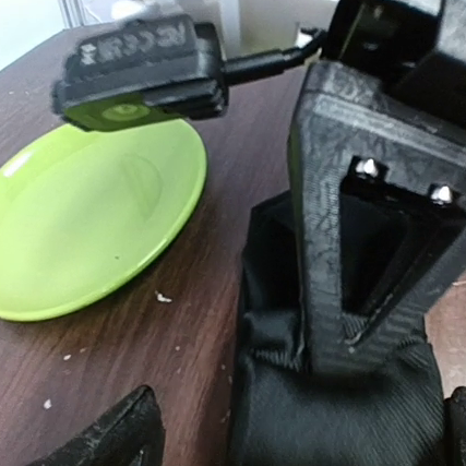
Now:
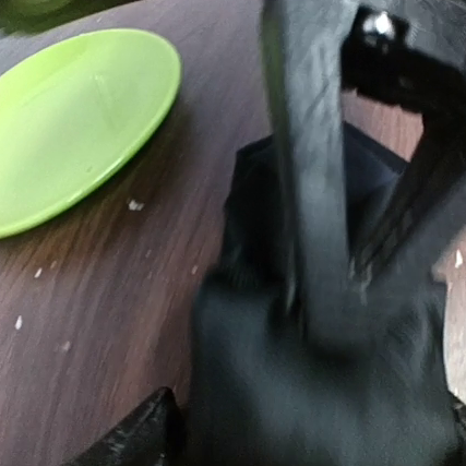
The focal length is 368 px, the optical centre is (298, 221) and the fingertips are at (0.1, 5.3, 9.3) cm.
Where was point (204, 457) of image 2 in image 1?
out of view
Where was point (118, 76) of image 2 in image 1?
[149, 161]
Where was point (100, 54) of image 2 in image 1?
[132, 133]
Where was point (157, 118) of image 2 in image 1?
[186, 211]
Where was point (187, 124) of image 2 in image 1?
[213, 216]
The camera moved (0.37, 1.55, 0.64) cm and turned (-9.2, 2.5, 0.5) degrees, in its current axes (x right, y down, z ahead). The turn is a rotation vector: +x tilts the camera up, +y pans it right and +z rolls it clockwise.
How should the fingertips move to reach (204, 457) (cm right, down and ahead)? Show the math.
Same point in image 1: out of view, so can't triangulate
Estimated depth ≈ 7.9 cm
Right of the camera ≈ -2.4 cm
Down from the camera ≈ 6.1 cm
From the fingertips = (right, down, depth) - fingertips = (-2.4, 6.1, 7.9) - (0.1, 5.3, 9.3) = (-2.5, 0.8, -1.4) cm
Is that point where the fingertips would close? maybe
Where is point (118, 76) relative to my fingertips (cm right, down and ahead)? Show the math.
Same point in image 1: (149, 161)
Lens distortion: too large to triangulate
Estimated depth ≈ 17.7 cm
Right of the camera ≈ -10.0 cm
Down from the camera ≈ -8.0 cm
From the fingertips = (right, down, depth) - fingertips = (-10.0, -8.0, 17.7) - (0.1, 5.3, 9.3) = (-10.1, -13.3, 8.4) cm
Is that point where the fingertips would close? no
